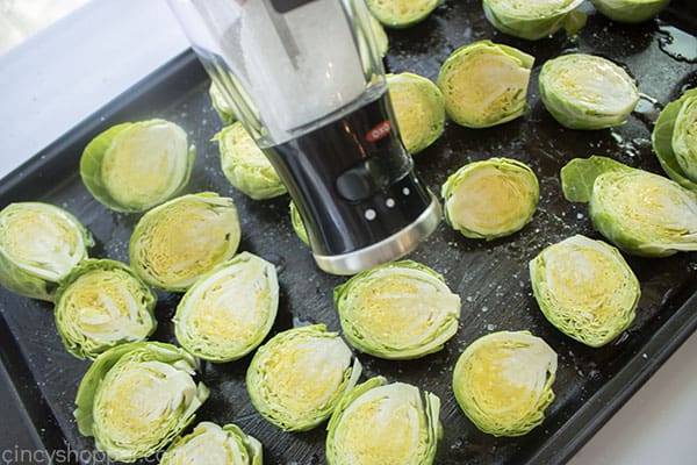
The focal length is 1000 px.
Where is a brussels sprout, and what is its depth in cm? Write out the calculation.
Pixel: (138, 399)
Edge pixels: (83, 434), (195, 362)
Apparent span = sqrt((195 - 83)**2 + (434 - 362)**2) = 133 px
Physical span ~ 4.2 cm
Depth = focal length * physical span / apparent span = 1000 * 4.2 / 133 = 31.6 cm
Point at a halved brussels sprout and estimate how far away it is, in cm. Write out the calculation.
Pixel: (397, 310)
Edge pixels: (335, 305), (459, 313)
Apparent span = sqrt((459 - 335)**2 + (313 - 305)**2) = 124 px
Physical span ~ 3.9 cm
Depth = focal length * physical span / apparent span = 1000 * 3.9 / 124 = 31.5 cm
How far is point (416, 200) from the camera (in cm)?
27.7
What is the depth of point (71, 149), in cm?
35.8
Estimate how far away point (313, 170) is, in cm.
26.8
